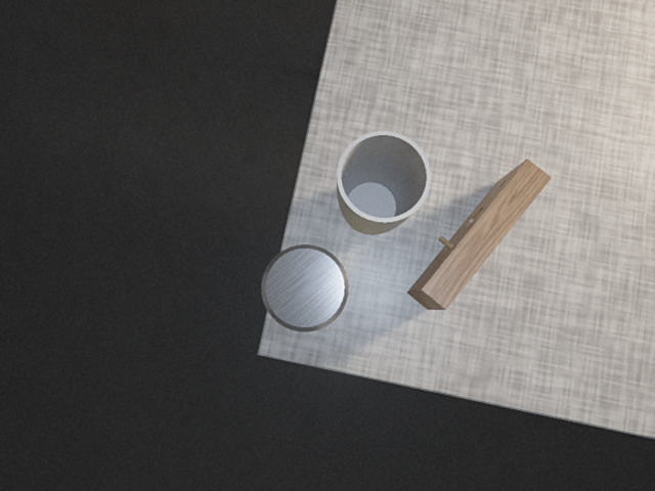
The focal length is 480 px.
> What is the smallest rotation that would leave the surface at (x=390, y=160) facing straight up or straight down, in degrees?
87 deg
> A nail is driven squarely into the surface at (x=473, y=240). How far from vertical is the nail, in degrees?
0 deg
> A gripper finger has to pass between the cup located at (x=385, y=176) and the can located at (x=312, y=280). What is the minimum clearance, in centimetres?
4 cm
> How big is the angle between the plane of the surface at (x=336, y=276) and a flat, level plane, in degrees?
1 deg
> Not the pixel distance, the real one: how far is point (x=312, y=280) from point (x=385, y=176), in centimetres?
16 cm
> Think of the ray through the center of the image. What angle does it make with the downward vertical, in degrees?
8 deg
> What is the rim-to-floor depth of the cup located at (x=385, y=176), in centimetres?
12 cm
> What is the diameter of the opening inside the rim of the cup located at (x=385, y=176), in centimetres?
7 cm
